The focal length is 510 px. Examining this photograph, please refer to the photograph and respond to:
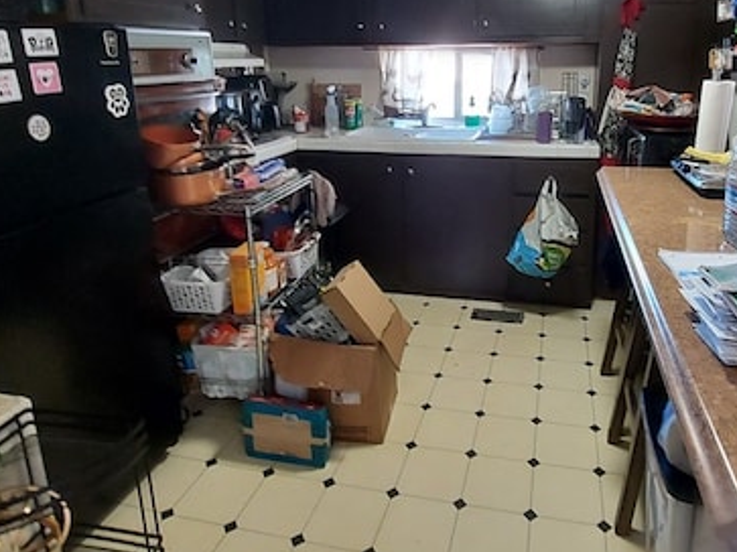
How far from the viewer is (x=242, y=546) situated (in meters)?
1.68

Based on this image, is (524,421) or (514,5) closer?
(524,421)

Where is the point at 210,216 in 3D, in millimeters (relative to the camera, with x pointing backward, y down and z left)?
(-2283, -272, 636)

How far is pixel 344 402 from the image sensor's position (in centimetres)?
194

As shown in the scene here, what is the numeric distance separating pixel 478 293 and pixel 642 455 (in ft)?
5.14

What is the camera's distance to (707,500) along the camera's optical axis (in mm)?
516

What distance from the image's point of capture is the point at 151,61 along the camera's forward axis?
1969 mm

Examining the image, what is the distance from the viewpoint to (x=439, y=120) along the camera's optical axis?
3.19 metres

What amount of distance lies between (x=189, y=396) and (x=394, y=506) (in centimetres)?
107

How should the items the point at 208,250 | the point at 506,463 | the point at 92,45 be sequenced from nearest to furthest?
the point at 92,45 < the point at 506,463 < the point at 208,250

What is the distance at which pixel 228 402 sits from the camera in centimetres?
232

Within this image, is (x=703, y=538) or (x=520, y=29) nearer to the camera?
(x=703, y=538)

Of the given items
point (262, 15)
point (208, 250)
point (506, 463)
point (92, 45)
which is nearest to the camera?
point (92, 45)

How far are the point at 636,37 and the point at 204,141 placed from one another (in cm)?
221

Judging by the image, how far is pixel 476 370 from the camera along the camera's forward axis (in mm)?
2327

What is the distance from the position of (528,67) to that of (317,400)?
2225 mm

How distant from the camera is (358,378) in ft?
6.16

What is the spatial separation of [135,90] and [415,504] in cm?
160

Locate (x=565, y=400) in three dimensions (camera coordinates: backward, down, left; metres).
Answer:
(-2.07, 0.51, -0.83)

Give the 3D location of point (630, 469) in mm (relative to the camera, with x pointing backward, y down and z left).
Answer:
(-1426, 546, -755)

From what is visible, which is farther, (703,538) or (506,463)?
(506,463)

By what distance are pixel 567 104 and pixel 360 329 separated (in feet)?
5.93

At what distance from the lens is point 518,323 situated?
8.72 feet
